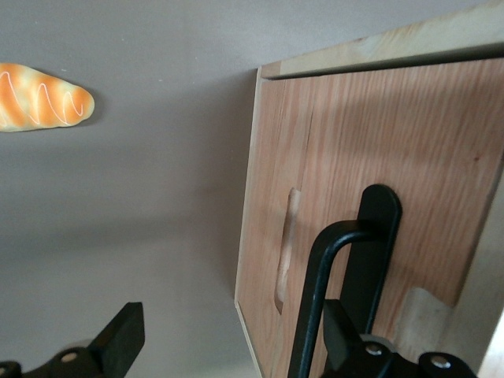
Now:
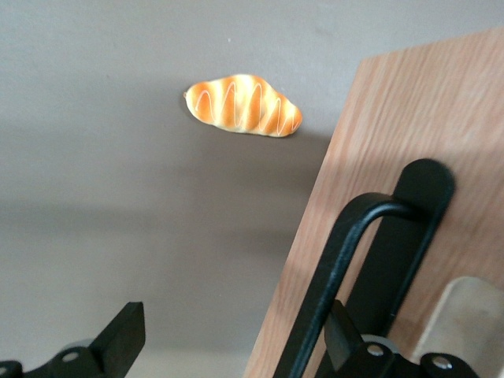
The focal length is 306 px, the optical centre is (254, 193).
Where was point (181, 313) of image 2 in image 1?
[47, 327]
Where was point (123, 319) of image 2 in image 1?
on the gripper
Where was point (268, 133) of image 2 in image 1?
[51, 125]
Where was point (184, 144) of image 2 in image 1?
out of view
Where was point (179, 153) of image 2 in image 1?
out of view
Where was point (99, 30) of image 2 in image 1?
out of view
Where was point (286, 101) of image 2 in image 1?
[58, 85]
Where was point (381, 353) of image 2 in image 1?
on the gripper
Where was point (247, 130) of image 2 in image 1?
[21, 127]
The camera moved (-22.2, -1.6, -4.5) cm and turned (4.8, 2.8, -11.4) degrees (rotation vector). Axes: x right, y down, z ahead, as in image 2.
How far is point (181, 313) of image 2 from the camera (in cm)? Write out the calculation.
Match in image 1: (47, 327)
Lens distortion: small
Without the rotation = (47, 327) rotated by (-4.8, -2.8, 11.4) degrees = (-11, 315)
Parallax in x = -11 − 181 = -192 px
Pixels from centre = -11 − 254 = -265 px
Depth = (focal length × move right − pixels from centre × move ahead) ÷ parallax = (306 × (-22.2) − (-265) × (-4.5)) ÷ (-192) = (-6793.2 − 1192.5) ÷ (-192) = -7985.7 ÷ (-192) = 41.6 cm
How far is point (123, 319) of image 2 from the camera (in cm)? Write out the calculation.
Match in image 1: it moves with the camera, so can't triangulate
Estimated depth ≈ 12.8 cm
